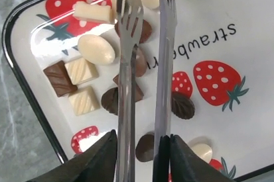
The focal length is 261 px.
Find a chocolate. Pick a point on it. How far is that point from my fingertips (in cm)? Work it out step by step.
Where the fingertips would meet: pixel (143, 139), depth ≈ 14.9 cm
Chocolate: pixel (96, 48), depth ≈ 26.0 cm
Ahead = object depth − fingertip depth = 26.0 − 14.9 = 11.1 cm
Right of the fingertips ≈ -5.1 cm
Down from the fingertips ≈ -7.7 cm
Distance = √(ahead² + right² + down²) = √(11.1² + (-5.1)² + (-7.7)²) = 14.4 cm
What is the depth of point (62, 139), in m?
0.293
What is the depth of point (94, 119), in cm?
29.4
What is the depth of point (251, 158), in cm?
30.1
